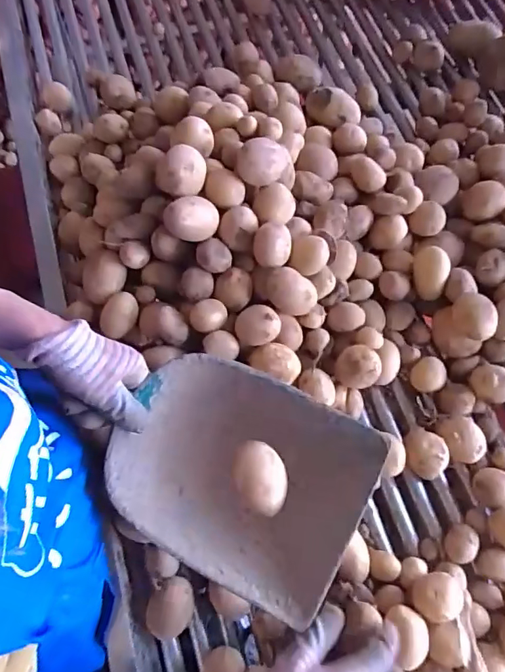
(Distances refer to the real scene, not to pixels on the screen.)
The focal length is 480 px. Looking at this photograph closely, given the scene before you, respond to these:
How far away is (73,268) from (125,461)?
280 mm

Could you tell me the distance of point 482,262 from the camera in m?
0.61

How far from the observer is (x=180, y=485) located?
491 millimetres

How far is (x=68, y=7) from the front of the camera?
89.8cm

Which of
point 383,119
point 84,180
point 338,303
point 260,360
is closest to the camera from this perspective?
point 260,360

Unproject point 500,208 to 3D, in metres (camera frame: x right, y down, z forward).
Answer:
(0.325, -0.167, 0.635)

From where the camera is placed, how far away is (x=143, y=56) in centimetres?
83.7

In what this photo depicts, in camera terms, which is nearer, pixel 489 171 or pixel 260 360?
pixel 260 360

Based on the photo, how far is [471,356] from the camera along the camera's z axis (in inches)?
23.58

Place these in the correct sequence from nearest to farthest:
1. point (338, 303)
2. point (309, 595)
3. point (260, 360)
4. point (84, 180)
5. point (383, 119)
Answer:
point (309, 595)
point (260, 360)
point (338, 303)
point (84, 180)
point (383, 119)

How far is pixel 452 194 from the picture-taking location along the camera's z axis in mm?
656

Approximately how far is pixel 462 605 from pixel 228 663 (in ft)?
0.77

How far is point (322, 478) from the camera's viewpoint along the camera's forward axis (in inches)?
18.49

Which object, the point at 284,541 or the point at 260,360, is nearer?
the point at 284,541

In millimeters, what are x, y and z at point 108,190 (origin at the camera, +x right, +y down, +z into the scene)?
(-186, -187, 625)

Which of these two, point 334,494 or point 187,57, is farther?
point 187,57

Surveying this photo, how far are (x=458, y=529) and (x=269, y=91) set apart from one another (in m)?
0.63

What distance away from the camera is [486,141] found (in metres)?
0.72

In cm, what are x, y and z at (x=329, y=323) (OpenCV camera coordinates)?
(9.4, -1.6, 59.0)

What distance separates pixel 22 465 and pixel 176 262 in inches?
12.55

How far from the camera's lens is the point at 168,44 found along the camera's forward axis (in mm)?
818

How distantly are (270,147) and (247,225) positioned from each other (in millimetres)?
91

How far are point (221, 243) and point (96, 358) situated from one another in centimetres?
19.9
